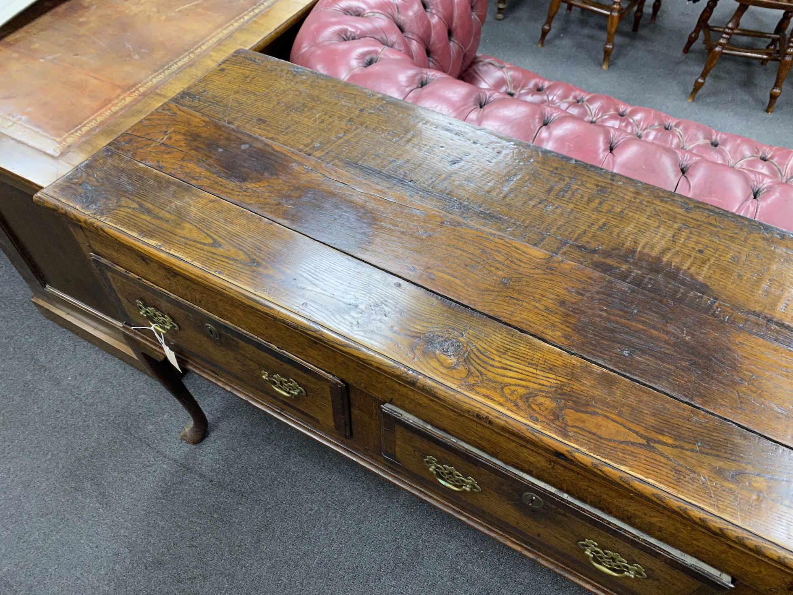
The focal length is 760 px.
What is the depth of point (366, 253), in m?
1.062
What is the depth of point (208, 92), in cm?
128.2
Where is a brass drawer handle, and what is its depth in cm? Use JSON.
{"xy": [611, 562], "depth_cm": 99.2}
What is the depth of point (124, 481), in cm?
151.3
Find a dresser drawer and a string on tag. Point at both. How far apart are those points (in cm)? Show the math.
Dresser drawer: at (232, 351), depth ≈ 114.3 cm
String on tag: at (162, 344), depth ≈ 122.5 cm
Difference in the image plane ≈ 13.0 cm
Depth difference = 122.5 - 114.3 = 8.2 cm
Straight-line distance = √(difference in the image plane² + depth difference²) = √(13.0² + 8.2²) = 15.4 cm
